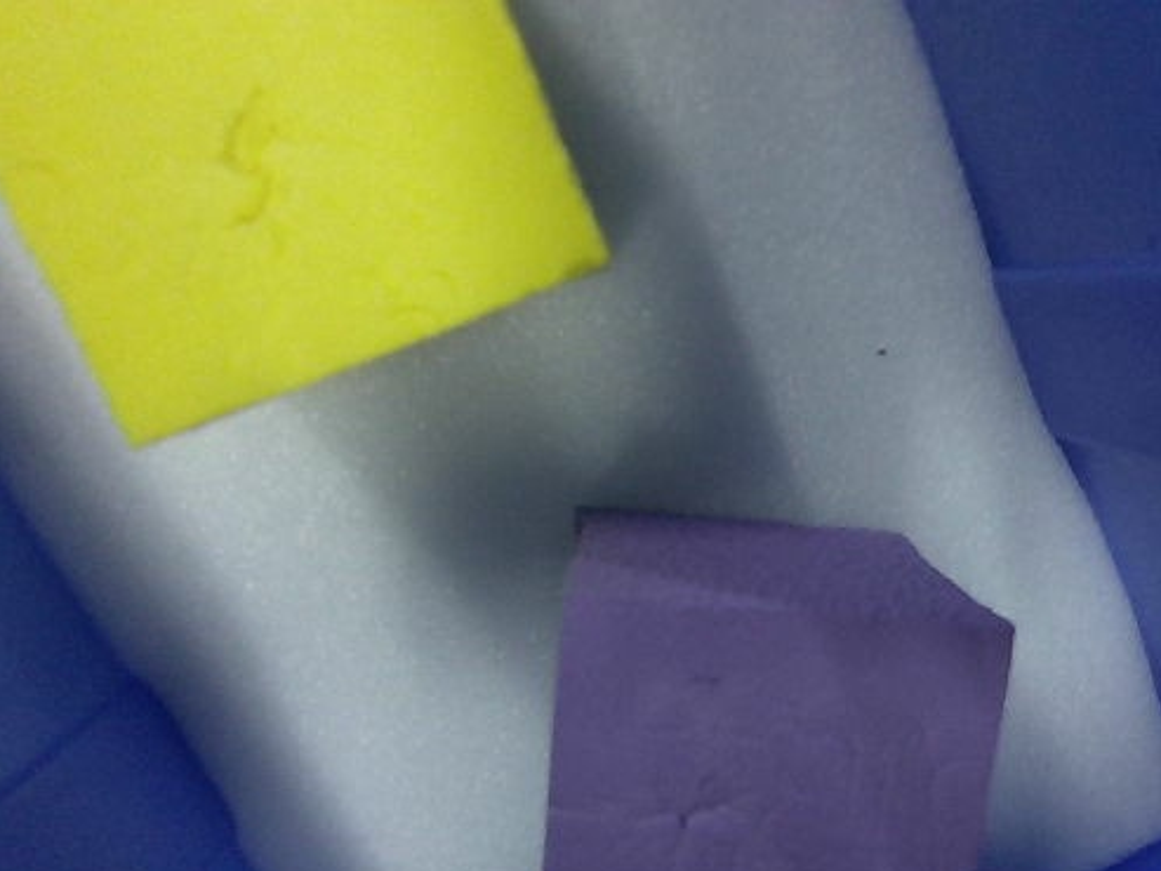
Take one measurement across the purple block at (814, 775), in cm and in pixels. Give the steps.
Real size ≈ 5.8 cm
Edges: (553, 754), (987, 789)
Size in the image = √((987 − 553)² + (789 − 754)²) = 435 px
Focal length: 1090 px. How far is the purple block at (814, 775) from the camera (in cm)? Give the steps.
Distance = focal length × real size / size in the image = 1090 × 5.8 / 435 = 14.5 cm
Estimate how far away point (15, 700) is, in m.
0.167
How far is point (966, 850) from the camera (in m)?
0.149
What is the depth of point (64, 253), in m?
0.122
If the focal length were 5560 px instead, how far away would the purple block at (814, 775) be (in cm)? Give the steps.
Distance = focal length × real size / size in the image = 5560 × 5.8 / 435 = 74.1 cm
